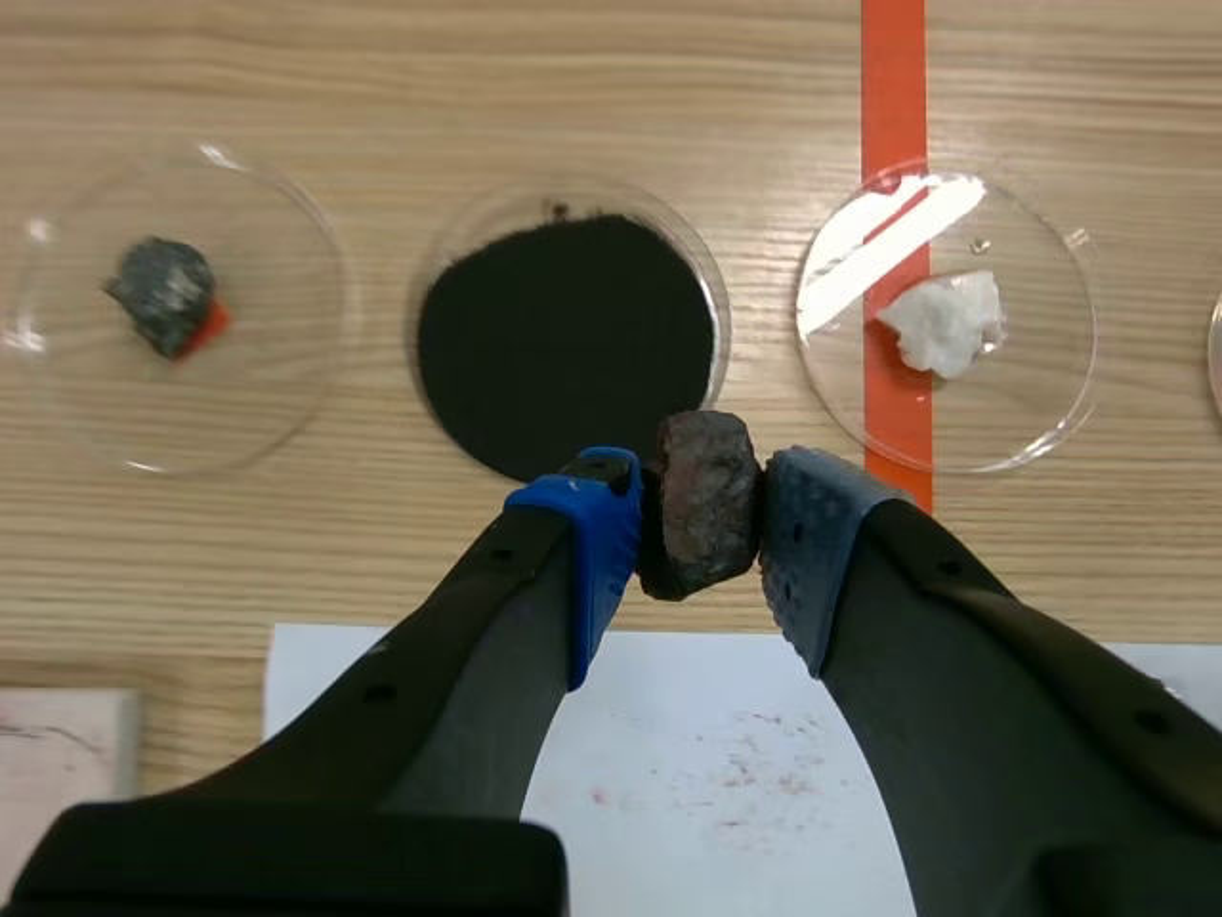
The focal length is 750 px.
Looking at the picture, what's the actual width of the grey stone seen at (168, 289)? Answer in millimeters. 25 millimeters.
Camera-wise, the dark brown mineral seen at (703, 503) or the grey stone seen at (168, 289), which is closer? The dark brown mineral.
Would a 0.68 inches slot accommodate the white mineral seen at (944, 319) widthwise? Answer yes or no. No.
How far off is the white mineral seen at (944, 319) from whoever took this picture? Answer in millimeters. 204 millimeters.
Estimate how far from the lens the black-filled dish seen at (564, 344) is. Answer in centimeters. 20.6 centimeters.
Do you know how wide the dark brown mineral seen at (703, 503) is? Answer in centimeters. 2.0 centimeters.
